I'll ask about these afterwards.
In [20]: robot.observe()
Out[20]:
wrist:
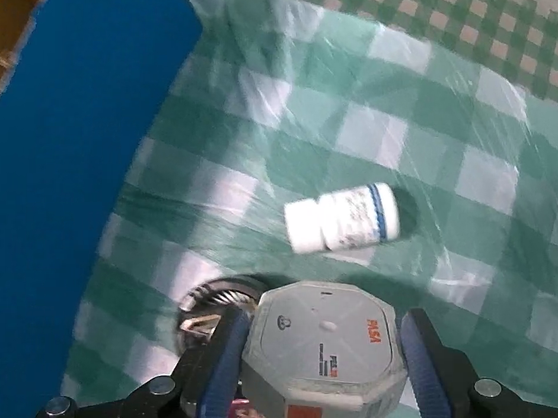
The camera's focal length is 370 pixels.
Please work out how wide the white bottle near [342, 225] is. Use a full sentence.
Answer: The white bottle near [342, 225] measures 0.027 meters across.
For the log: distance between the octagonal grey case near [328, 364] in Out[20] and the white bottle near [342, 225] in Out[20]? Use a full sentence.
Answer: A string stretched from the octagonal grey case near [328, 364] in Out[20] to the white bottle near [342, 225] in Out[20] would measure 0.071 meters.
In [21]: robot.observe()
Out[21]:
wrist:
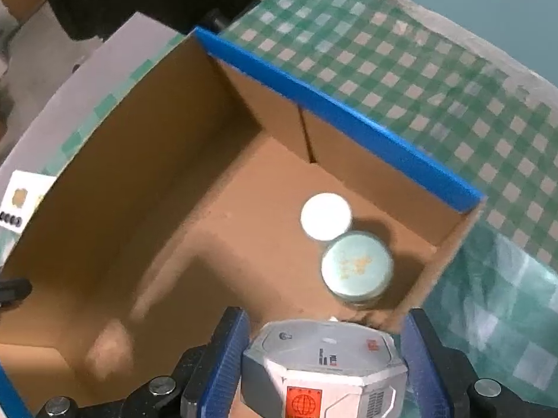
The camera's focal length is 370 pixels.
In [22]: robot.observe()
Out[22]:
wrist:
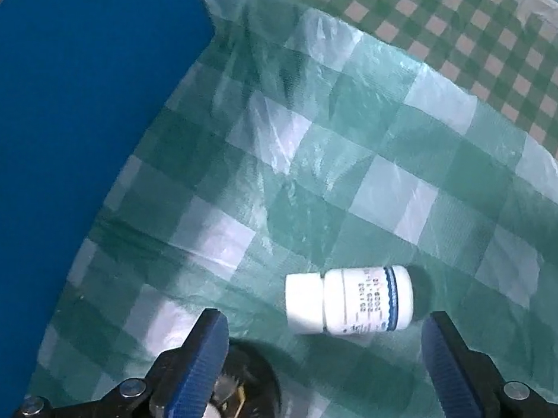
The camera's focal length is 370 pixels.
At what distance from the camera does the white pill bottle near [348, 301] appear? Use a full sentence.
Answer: The distance from the camera to the white pill bottle near [348, 301] is 0.138 meters.
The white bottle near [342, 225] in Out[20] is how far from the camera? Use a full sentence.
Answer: From where the picture was taken, the white bottle near [342, 225] in Out[20] is about 0.163 meters away.
